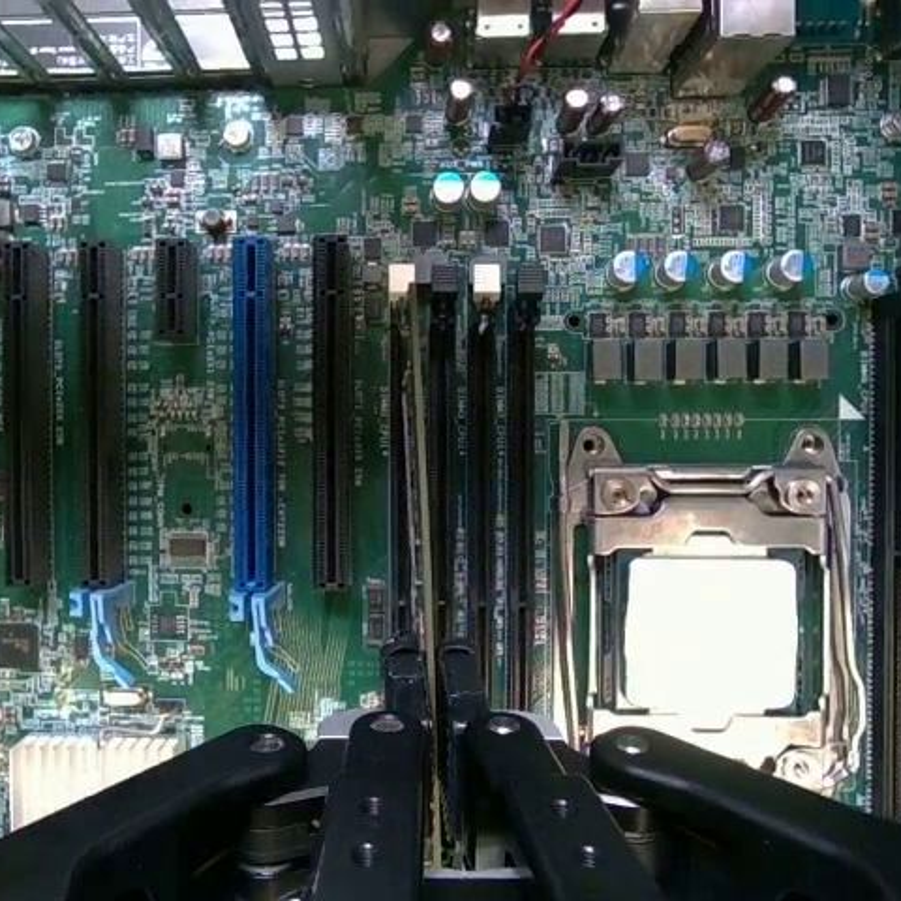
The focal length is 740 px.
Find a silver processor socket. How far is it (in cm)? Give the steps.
Pixel: (708, 629)
Edge pixels: (560, 610), (851, 610)
Size in the image = 851 - 560 = 291 px
Physical size ≈ 7.4 cm
Distance from the camera = focal length · physical size / size in the image = 740 · 7.4 / 291 = 18.8 cm
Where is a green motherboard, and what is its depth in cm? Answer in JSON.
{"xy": [192, 470], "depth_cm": 19.9}
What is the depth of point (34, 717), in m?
0.202
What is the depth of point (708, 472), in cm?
18.8
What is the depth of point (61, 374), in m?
0.199
